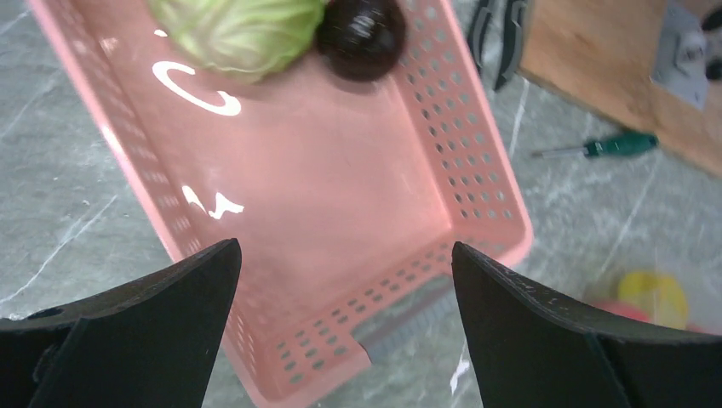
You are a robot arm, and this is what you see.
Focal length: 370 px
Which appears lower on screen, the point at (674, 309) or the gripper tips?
The point at (674, 309).

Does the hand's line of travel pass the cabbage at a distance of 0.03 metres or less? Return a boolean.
False

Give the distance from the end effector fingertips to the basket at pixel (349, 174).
0.150 metres.

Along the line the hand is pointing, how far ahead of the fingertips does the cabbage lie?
0.114 metres.

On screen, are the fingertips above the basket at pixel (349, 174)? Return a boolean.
False.

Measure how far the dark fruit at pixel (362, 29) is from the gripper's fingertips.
0.158 metres.

